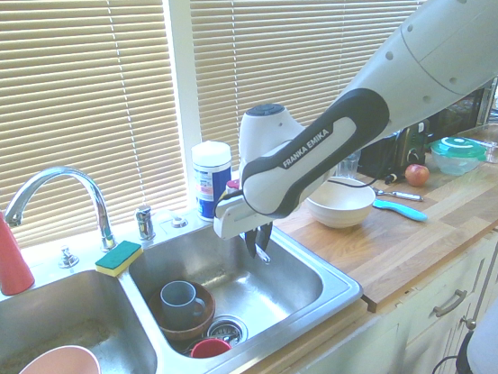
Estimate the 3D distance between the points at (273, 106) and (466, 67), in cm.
31.3
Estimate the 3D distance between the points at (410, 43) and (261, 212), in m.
0.296
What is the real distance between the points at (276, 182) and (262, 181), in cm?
2.3
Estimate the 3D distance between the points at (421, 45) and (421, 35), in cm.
1.1
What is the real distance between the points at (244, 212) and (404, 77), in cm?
39.2
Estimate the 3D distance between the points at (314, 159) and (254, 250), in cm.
37.4
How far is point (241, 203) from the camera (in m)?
0.686
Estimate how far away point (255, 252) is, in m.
0.789
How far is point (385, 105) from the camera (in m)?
0.409
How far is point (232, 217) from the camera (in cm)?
68.9
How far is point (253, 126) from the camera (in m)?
0.608
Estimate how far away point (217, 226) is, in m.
0.701
